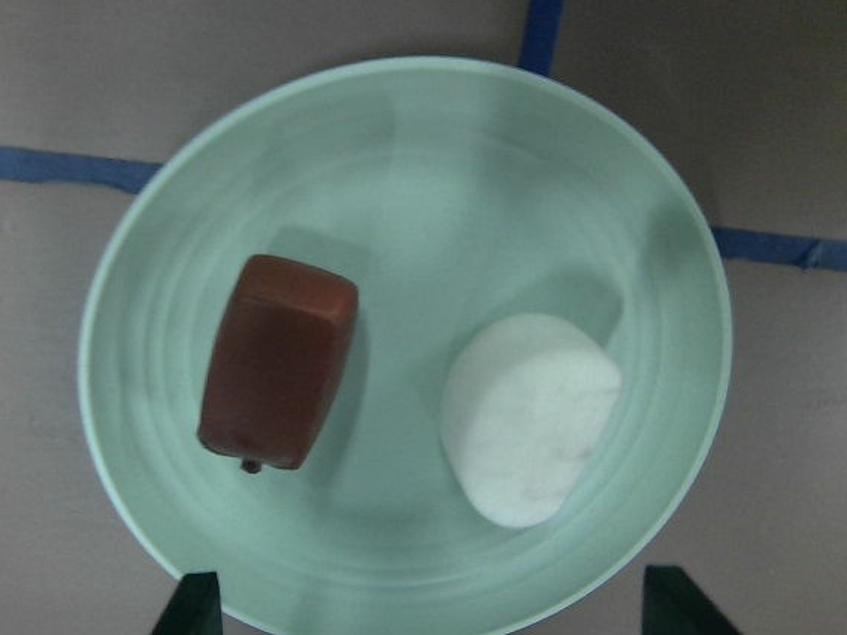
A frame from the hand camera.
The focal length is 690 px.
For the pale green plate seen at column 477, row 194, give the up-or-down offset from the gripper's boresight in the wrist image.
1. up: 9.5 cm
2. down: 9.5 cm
1
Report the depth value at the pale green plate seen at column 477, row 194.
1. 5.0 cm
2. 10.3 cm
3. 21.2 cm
3
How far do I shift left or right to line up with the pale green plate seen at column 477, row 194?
Right: 1.9 cm
